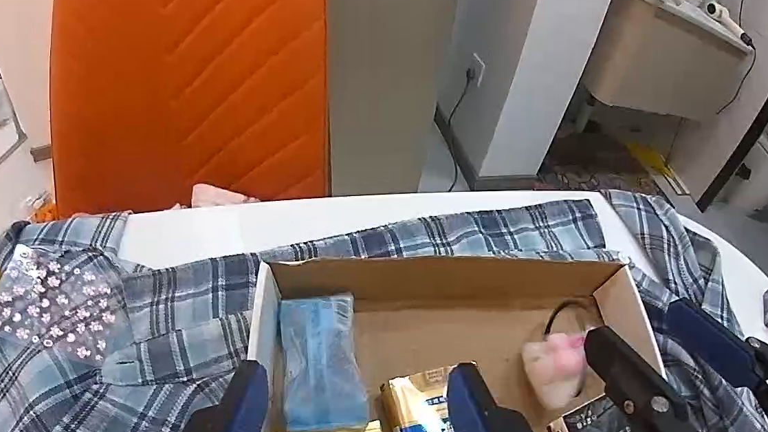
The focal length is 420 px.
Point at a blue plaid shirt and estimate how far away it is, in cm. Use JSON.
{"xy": [33, 422], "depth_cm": 16.8}
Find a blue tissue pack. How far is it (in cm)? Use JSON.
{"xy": [318, 360], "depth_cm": 20.5}
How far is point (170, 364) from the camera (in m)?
0.228
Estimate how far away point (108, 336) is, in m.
0.231
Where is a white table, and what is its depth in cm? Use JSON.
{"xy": [356, 223], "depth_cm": 31.0}
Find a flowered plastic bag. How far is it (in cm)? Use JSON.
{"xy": [57, 305], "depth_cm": 22.2}
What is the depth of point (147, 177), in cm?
49.7
